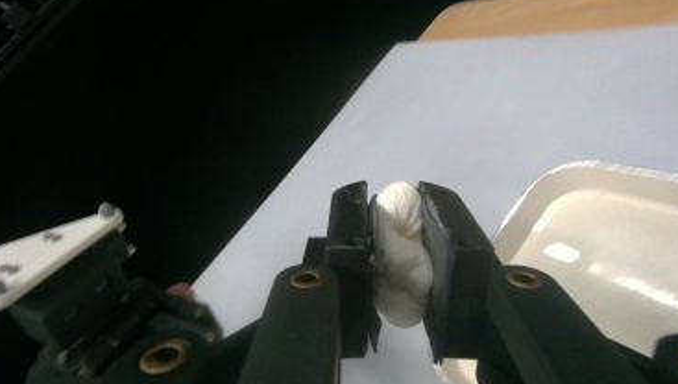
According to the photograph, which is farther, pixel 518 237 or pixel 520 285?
pixel 518 237

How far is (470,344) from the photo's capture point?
80 mm

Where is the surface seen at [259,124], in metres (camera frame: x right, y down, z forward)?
(-0.189, -0.161, 0.968)

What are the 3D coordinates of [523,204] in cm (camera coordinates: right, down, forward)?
(11.3, 0.7, 24.2)

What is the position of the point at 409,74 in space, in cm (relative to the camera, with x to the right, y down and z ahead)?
(8.2, -13.7, 46.8)

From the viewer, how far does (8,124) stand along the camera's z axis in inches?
30.18

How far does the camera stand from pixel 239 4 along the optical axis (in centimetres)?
90.6

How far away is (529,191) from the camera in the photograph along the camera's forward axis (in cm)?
24.2

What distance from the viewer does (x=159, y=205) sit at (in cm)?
89.8

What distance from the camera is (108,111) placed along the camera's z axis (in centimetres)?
82.8

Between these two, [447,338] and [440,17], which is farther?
[440,17]

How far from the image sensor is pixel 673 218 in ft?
0.646

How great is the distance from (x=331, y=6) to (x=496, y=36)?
0.676 metres

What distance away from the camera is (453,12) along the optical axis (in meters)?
0.541

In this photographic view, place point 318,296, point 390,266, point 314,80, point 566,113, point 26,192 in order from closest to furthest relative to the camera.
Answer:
point 318,296
point 390,266
point 566,113
point 26,192
point 314,80

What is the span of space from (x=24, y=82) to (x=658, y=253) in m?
0.971

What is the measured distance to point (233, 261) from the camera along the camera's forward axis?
46.8 cm

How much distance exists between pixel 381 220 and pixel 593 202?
0.635ft

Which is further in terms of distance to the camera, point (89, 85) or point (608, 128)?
point (89, 85)

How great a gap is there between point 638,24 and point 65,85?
910mm

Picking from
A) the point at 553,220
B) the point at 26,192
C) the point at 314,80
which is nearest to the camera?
the point at 553,220

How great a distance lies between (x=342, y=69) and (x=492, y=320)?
104.3cm

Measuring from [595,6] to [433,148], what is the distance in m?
0.204
